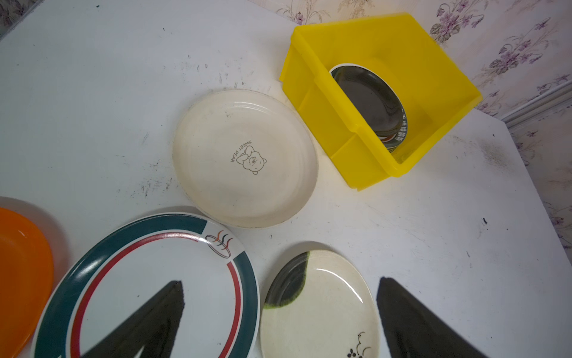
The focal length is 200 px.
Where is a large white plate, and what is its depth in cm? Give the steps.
Position in the image: (245, 160)
Edge pixels: (173, 159), (316, 159)
Apparent size = 316 - 173 = 143 px
Real size ≈ 19.8 cm
Depth = focal length × real size / apparent size = 200 × 19.8 / 143 = 27.7 cm
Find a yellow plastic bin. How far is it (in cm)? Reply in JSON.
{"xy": [386, 44], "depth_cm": 48.9}
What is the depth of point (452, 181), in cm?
43.8
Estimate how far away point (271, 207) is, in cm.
28.0
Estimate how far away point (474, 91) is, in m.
0.418
